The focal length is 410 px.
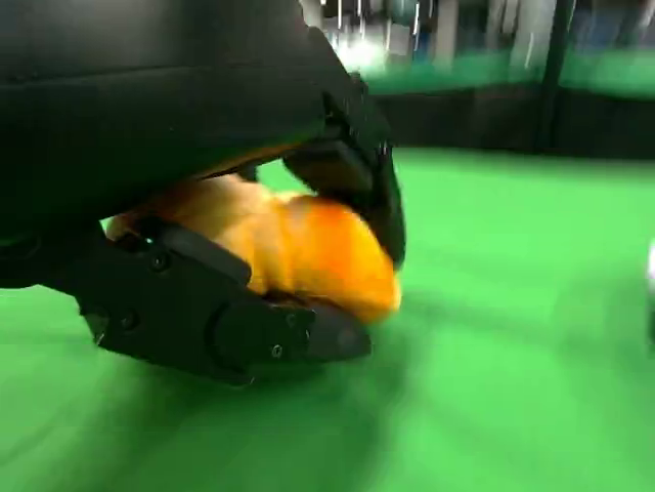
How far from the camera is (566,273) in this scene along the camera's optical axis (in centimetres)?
19.9

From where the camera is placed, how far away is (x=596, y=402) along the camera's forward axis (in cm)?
12.1

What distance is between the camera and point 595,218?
0.267m

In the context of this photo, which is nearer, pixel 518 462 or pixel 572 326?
pixel 518 462

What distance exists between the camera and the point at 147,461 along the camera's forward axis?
11.4 cm

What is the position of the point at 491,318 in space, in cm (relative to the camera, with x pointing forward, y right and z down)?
(16.7, 6.6, 3.0)

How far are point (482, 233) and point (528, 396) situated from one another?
0.146 m

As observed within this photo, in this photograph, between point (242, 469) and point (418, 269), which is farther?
point (418, 269)

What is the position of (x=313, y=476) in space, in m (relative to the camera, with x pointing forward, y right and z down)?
(0.107, -0.005, 0.061)

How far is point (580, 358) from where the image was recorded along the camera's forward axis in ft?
0.460

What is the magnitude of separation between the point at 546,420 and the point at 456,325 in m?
0.053

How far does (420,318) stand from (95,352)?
0.449 feet

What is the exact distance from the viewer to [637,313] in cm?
16.3

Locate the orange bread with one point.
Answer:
(298,251)

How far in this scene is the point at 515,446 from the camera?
0.110 meters

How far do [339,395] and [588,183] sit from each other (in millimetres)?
324

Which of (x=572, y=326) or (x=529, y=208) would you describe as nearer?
(x=572, y=326)

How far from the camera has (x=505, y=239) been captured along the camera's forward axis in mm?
245
